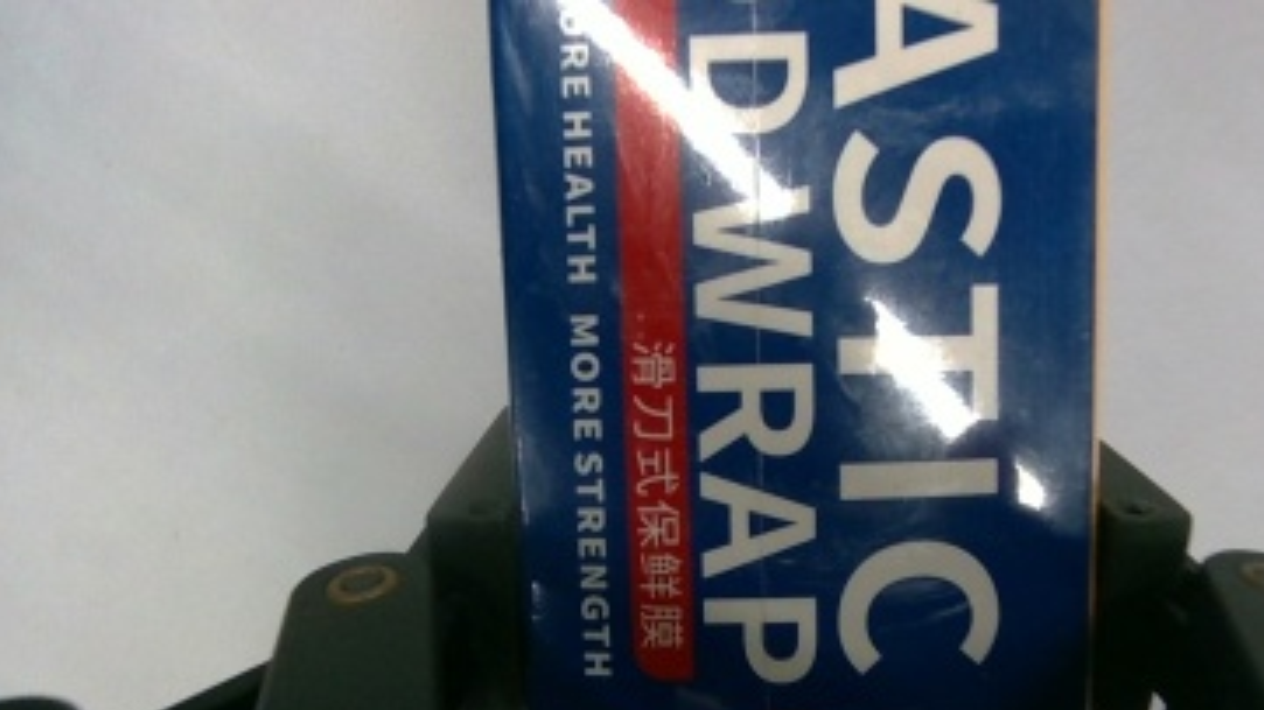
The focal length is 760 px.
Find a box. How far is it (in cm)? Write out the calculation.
Pixel: (800, 169)
Endpoints: (516, 419), (1090, 419)
Apparent span = 1090 - 516 = 574 px
Actual span: about 5.3 cm
Depth = focal length * actual span / apparent span = 760 * 5.3 / 574 = 7.0 cm
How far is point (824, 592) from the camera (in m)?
0.071
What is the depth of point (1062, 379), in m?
0.069
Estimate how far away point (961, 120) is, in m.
0.067
